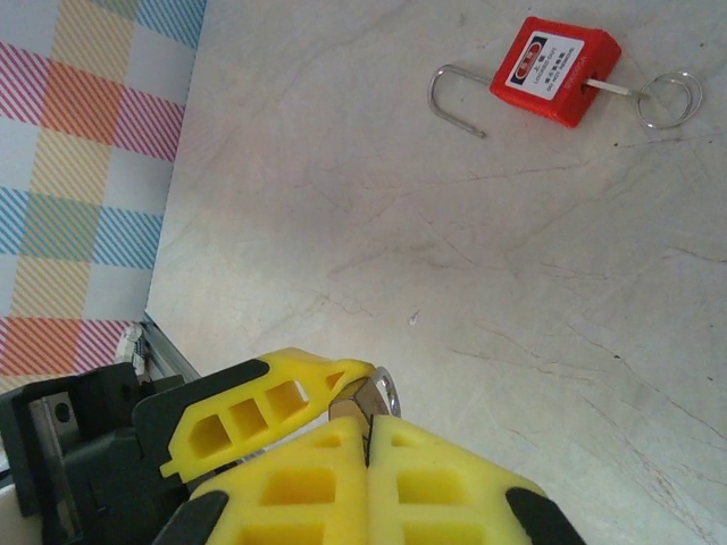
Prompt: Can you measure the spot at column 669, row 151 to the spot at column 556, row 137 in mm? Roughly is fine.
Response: 52 mm

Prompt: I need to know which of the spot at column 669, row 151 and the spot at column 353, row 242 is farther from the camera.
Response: the spot at column 353, row 242

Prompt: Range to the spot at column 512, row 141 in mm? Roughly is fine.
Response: 240 mm

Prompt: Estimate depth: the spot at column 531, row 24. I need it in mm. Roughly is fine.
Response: 216 mm

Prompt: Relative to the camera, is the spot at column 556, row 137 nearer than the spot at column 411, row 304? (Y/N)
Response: Y

